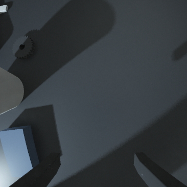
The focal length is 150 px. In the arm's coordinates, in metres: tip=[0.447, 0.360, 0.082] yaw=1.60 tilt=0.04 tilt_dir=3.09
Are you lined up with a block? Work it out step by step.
Block: at (19, 149)
Spot straight below the gripper: (96, 133)
Gap right in the picture ~ -0.113 m
Gap up in the picture ~ -0.020 m
Picture right, in the arm's axes = (cos(yaw), sin(yaw)) = (cos(1.60), sin(1.60)) = (-0.029, 1.000)
Picture up, in the arm's axes = (-sin(yaw), cos(yaw)) = (-1.000, -0.029)
Move = gap right * picture right + gap up * picture up = -0.113 * (-0.029, 1.000) + (-0.020) * (-1.000, -0.029) = (0.023, -0.112) m
New position = tip + move = (0.447, 0.360) + (0.023, -0.112) = (0.470, 0.248) m
Length of the move = sqrt(0.023**2 + (-0.112)**2) = 0.114 m
Lined up (within 0.02 m)? 0.114 >= 0.02, so no
